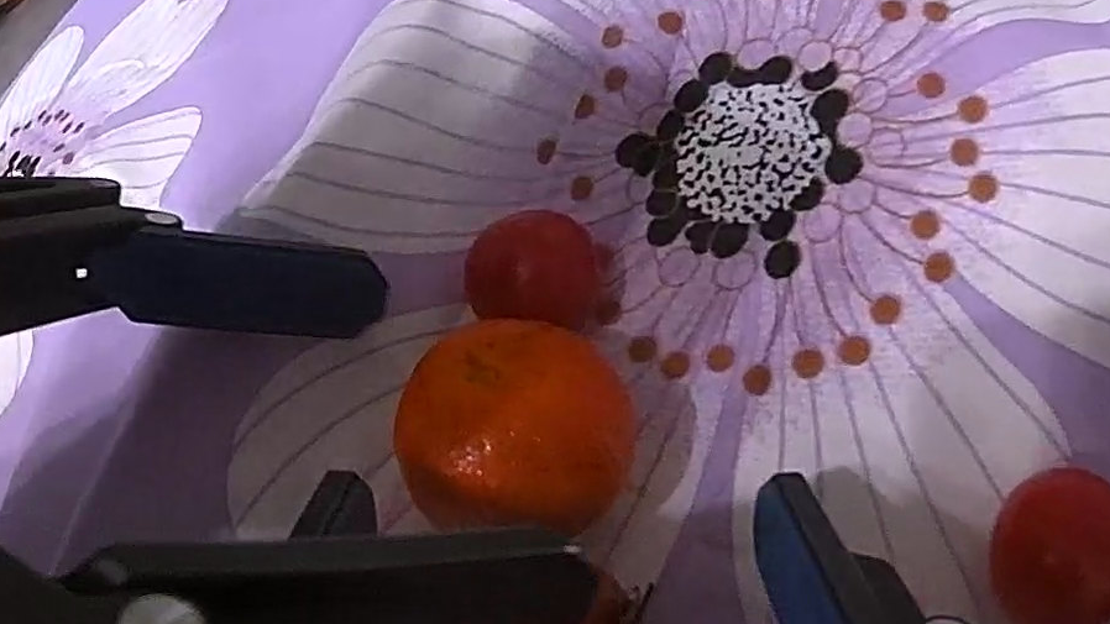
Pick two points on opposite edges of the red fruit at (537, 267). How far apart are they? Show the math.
Actual size ≈ 2.9 cm
Edges: (465, 258), (607, 277)
Apparent size = √((607 − 465)² + (277 − 258)²) = 143 px
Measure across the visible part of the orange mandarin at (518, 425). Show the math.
Actual size ≈ 4.1 cm
Edges: (395, 420), (637, 431)
Apparent size = √((637 − 395)² + (431 − 420)²) = 242 px
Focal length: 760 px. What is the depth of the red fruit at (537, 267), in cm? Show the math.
Depth = focal length × actual size ÷ apparent size = 760 × 2.9 ÷ 143 = 15.4 cm
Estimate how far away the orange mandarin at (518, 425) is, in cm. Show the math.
Depth = focal length × actual size ÷ apparent size = 760 × 4.1 ÷ 242 = 12.9 cm
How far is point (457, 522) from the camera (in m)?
0.121
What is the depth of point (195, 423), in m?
0.146
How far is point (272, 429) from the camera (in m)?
0.147
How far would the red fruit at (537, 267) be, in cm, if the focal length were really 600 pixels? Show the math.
Depth = focal length × actual size ÷ apparent size = 600 × 2.9 ÷ 143 = 12.2 cm
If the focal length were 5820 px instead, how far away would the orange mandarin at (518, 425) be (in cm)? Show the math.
Depth = focal length × actual size ÷ apparent size = 5820 × 4.1 ÷ 242 = 98.6 cm
